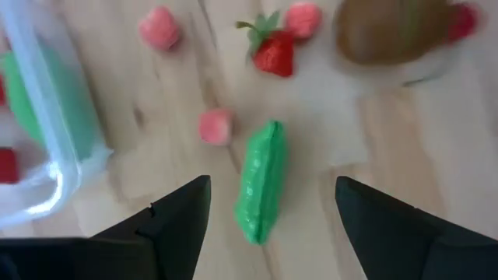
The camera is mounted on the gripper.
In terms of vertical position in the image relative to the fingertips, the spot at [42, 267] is further down.
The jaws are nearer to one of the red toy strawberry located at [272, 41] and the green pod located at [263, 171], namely the green pod.
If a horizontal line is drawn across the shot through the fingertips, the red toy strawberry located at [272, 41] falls above it.
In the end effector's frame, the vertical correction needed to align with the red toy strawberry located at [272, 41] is 6.2 cm up.
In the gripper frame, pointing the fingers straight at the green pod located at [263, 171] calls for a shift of 0.1 cm left and 3.0 cm down.
